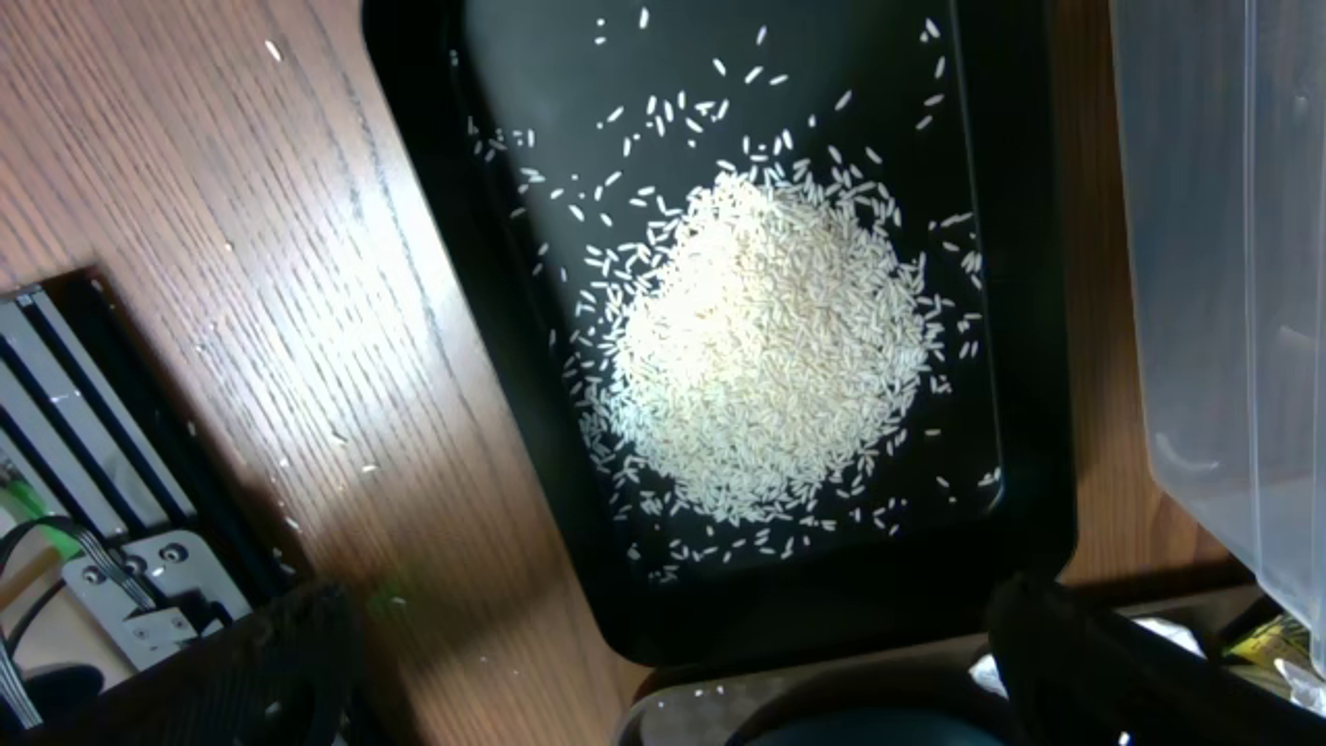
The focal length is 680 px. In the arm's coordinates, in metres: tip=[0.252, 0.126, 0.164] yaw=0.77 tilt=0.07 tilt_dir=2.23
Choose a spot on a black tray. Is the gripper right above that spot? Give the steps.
Black tray: pixel (485, 63)
Going straight down, the gripper lands at: (662, 293)
Offset right in the picture: about -0.060 m
Offset up in the picture: about 0.079 m
Picture right, in the arm's axes = (cos(yaw), sin(yaw)) = (cos(0.77), sin(0.77)) = (0.718, 0.696)
Picture up, in the arm's axes = (-sin(yaw), cos(yaw)) = (-0.696, 0.718)
Move = offset right * picture right + offset up * picture up = -0.060 * (0.718, 0.696) + 0.079 * (-0.696, 0.718) = (-0.098, 0.015) m
New position = tip + move = (0.252, 0.126) + (-0.098, 0.015) = (0.154, 0.141) m
Distance to move = sqrt((-0.098)^2 + 0.015^2) = 0.099 m
Lined up (within 0.02 m)? 0.099 >= 0.02, so no
